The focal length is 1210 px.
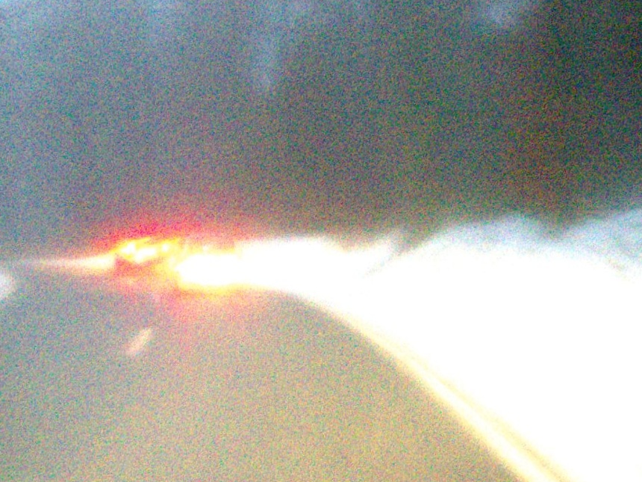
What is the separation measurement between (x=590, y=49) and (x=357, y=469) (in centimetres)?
1772

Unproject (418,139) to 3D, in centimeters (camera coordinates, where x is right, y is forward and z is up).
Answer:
(288, 3557, 286)

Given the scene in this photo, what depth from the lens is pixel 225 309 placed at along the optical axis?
27.2 meters

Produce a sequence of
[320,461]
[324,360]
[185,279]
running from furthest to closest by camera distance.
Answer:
[185,279]
[324,360]
[320,461]

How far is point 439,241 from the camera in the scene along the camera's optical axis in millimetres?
30919

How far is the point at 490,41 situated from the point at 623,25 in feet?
13.9

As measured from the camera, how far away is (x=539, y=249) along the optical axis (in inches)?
832

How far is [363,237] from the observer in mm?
45109

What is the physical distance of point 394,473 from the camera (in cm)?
743

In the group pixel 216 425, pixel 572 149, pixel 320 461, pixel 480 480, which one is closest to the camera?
pixel 480 480

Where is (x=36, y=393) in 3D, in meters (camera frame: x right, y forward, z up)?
(-2.62, 11.16, -1.34)

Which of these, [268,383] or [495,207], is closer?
[268,383]

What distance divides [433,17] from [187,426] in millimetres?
21278

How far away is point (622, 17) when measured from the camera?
84.8 feet

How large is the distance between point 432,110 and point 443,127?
0.61 metres

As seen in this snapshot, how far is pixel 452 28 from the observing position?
2747 centimetres

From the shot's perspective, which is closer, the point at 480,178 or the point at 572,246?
the point at 572,246

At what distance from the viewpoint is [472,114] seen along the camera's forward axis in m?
35.6

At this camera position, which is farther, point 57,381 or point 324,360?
point 324,360

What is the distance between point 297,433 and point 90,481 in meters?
2.05

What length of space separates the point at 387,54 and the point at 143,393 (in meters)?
26.8

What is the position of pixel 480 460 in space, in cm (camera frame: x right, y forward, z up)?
(103, 783, -135)

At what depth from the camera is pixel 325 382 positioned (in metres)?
11.5
